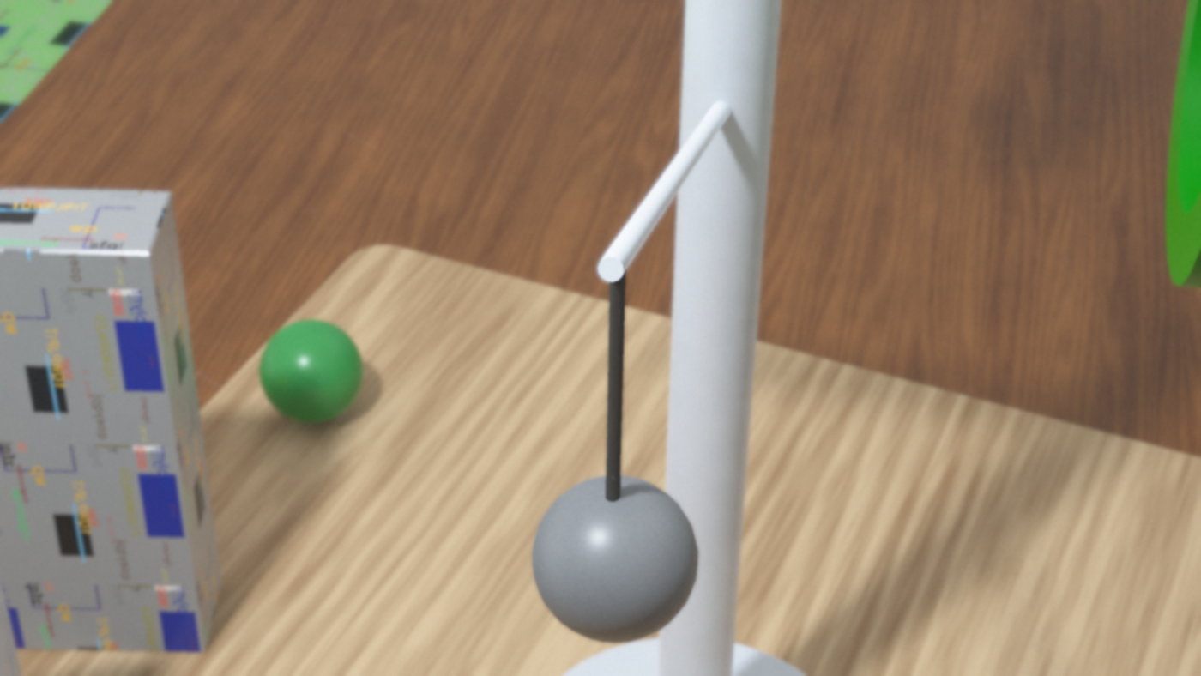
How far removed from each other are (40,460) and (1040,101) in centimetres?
62.1

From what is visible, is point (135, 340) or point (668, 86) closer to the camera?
point (135, 340)

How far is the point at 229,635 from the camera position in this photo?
78.4 centimetres

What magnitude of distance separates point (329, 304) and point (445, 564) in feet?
0.624

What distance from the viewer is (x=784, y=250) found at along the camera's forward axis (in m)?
1.005

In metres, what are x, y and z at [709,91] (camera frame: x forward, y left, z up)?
(0.551, -0.029, 0.066)

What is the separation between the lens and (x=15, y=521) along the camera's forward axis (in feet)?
2.421

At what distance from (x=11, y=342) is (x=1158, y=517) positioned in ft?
1.513

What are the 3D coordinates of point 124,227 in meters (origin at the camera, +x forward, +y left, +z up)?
(0.680, 0.157, 0.036)

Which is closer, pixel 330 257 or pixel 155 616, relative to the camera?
pixel 155 616

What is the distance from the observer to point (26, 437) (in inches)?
28.14

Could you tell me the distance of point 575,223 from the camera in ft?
3.351

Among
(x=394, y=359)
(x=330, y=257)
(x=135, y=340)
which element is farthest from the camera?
(x=330, y=257)

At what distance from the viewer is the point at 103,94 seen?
111.9 centimetres

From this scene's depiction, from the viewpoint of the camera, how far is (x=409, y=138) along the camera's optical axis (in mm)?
1086

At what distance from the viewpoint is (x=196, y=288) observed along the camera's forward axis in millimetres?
971

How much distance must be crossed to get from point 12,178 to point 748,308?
22.54 inches

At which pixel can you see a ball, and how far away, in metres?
(615, 560), 0.432 metres
